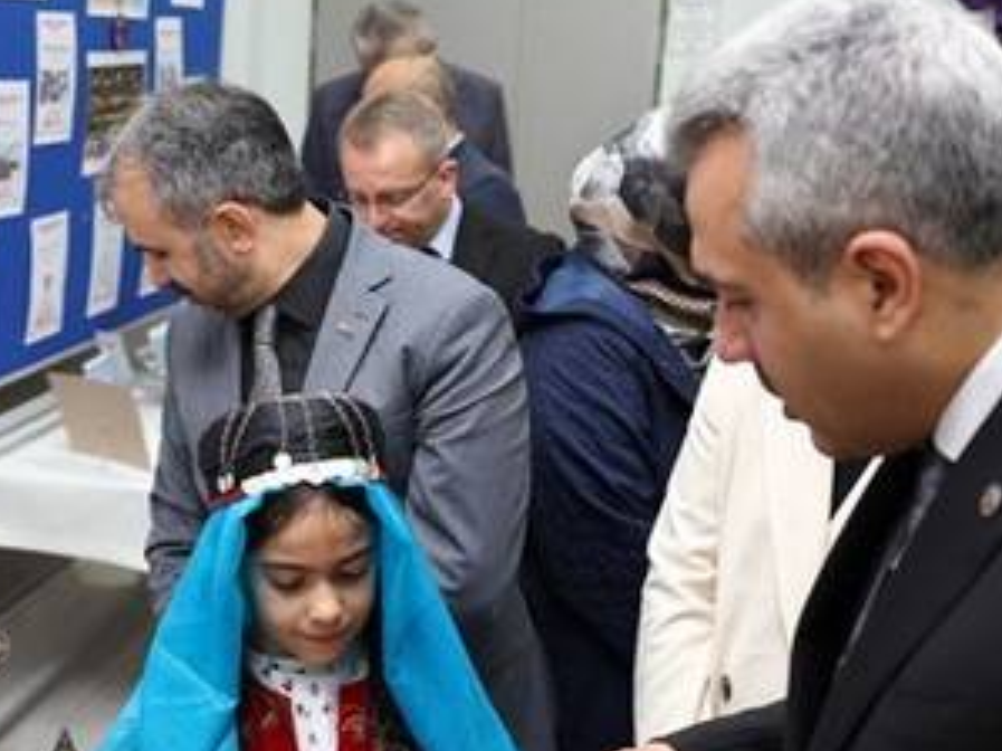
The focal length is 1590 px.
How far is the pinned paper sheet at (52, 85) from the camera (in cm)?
370.1
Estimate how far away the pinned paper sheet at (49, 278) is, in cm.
380.3
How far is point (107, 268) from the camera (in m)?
4.201
